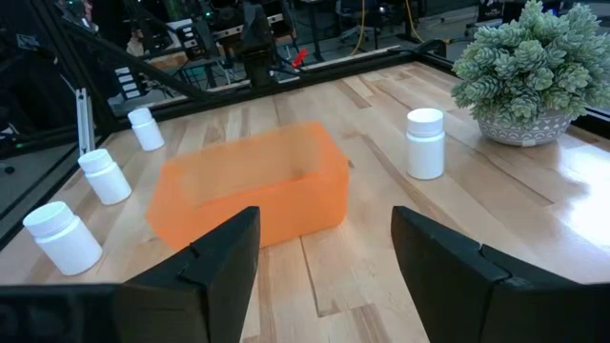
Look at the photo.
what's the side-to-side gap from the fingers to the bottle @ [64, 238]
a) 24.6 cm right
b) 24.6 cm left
b)
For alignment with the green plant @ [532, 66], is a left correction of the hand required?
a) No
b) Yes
a)
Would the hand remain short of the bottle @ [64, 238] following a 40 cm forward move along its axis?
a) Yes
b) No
b)
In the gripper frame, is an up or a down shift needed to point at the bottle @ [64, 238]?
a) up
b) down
b)
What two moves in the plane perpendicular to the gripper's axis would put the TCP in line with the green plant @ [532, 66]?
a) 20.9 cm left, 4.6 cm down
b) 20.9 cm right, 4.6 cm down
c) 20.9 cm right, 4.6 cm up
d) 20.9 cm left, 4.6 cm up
c)
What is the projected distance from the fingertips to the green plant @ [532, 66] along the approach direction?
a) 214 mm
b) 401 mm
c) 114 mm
a)
